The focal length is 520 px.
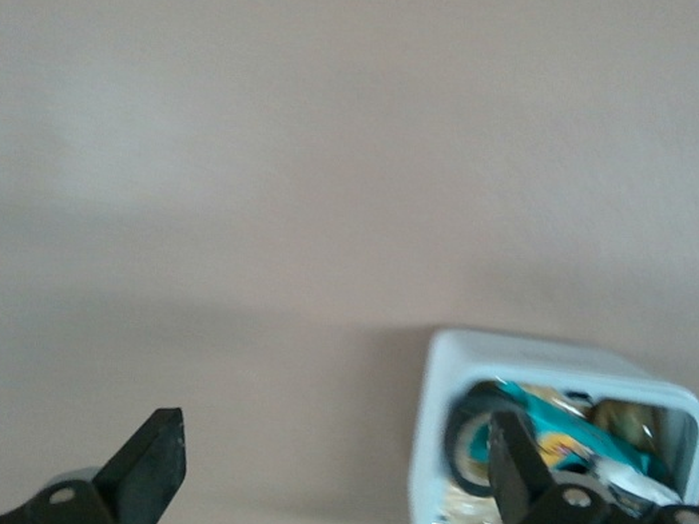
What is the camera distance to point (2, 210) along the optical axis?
1.347 feet

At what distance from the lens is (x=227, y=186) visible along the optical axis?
1.311 feet

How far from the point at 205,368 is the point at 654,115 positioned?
15.61 inches

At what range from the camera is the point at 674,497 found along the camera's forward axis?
0.906 feet

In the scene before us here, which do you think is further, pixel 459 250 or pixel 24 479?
pixel 24 479

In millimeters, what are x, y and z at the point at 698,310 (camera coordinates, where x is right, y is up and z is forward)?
(271, -38, 390)

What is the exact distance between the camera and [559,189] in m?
0.387

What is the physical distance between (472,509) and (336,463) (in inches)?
6.22

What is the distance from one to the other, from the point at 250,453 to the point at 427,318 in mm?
177

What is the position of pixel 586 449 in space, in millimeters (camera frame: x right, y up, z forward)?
(135, -107, 291)

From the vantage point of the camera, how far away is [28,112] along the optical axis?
0.402m

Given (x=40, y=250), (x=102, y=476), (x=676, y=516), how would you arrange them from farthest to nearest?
(x=40, y=250) → (x=102, y=476) → (x=676, y=516)

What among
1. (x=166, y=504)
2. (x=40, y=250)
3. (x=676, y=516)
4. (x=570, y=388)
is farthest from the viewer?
(x=40, y=250)

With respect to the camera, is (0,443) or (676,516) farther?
(0,443)

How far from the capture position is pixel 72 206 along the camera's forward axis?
0.407 metres

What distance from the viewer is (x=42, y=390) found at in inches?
16.68

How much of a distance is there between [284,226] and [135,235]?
11.6 centimetres

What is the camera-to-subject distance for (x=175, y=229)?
0.405 metres

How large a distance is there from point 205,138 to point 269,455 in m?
0.254

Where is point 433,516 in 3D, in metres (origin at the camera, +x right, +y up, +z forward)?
(0.046, -0.138, 0.282)

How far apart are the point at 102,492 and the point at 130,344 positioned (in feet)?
1.060

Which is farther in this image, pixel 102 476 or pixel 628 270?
pixel 628 270

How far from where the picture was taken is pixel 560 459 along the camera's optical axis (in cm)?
29.4
